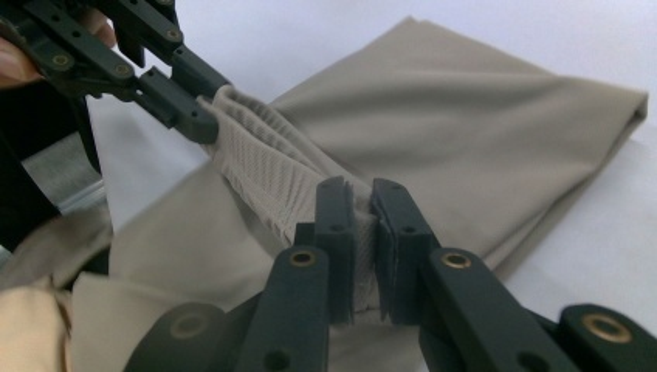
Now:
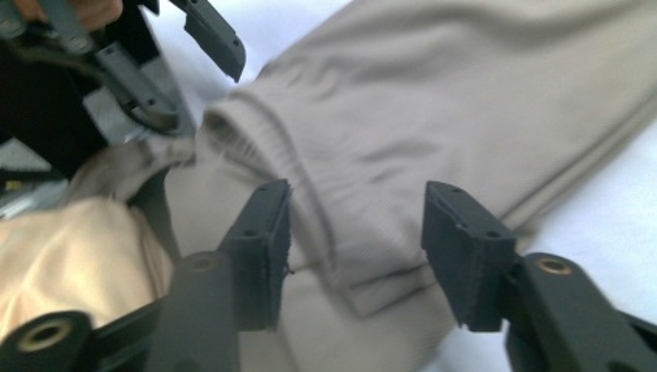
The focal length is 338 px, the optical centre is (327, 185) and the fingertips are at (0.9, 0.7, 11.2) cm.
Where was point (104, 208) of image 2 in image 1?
[30, 300]
